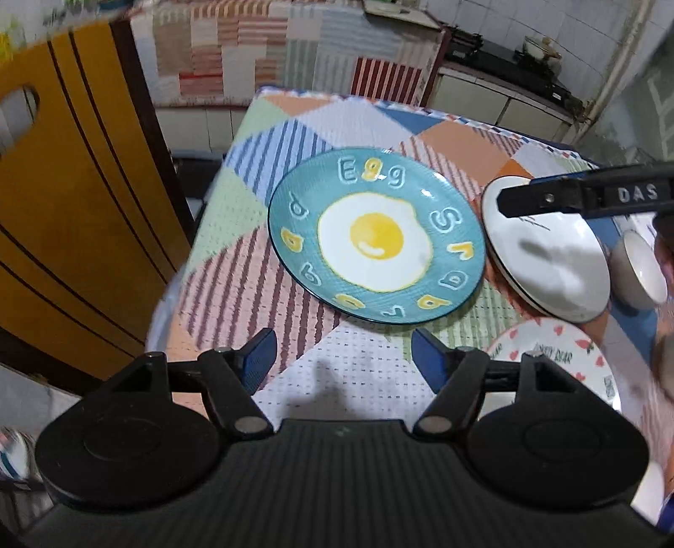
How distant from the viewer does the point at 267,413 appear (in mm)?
199

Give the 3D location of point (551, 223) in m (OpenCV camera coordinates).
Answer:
(0.269, -0.050, 0.341)

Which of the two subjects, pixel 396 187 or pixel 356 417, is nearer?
pixel 356 417

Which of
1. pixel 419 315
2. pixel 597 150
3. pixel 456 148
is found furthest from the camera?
pixel 597 150

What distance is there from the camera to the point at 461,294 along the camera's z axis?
0.244 m

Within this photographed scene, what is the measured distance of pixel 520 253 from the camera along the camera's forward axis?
0.308 m

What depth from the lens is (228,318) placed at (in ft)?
0.769

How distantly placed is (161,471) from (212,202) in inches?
11.42

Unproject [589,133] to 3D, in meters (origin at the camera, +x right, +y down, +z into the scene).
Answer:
(0.973, -0.505, 0.882)

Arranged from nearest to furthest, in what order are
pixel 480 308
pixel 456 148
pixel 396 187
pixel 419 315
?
pixel 419 315
pixel 480 308
pixel 396 187
pixel 456 148

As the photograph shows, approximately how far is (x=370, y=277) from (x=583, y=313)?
9.21 inches

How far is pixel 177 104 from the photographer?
1075 millimetres

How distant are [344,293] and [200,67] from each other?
1173mm

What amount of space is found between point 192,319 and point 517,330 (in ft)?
0.855

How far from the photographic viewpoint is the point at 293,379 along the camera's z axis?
21.7 cm

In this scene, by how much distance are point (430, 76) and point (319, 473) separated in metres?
1.261

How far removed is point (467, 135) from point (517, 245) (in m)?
0.216

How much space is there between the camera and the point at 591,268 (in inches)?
11.89

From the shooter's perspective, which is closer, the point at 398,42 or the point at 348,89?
the point at 398,42

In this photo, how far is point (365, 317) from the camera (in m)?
0.218

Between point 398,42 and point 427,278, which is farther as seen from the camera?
point 398,42

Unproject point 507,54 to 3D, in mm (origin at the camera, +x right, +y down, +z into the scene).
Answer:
(771, -967, 1083)

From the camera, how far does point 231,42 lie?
88.7 centimetres
